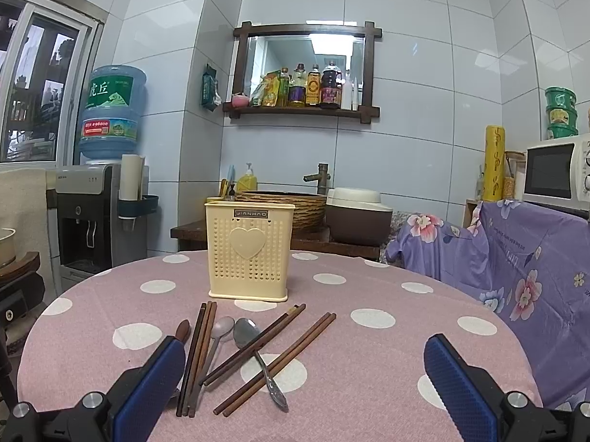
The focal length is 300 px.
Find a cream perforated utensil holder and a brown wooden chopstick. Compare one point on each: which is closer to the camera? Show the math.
Cream perforated utensil holder: pixel (248, 235), depth ≈ 45.0 cm
Brown wooden chopstick: pixel (243, 394), depth ≈ 24.6 cm
Depths: 24.6 < 45.0
Closer to the camera: brown wooden chopstick
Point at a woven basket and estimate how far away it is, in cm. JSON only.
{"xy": [309, 205], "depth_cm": 107.3}
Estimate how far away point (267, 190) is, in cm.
145.2
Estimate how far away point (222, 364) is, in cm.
28.2
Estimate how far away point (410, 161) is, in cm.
133.1
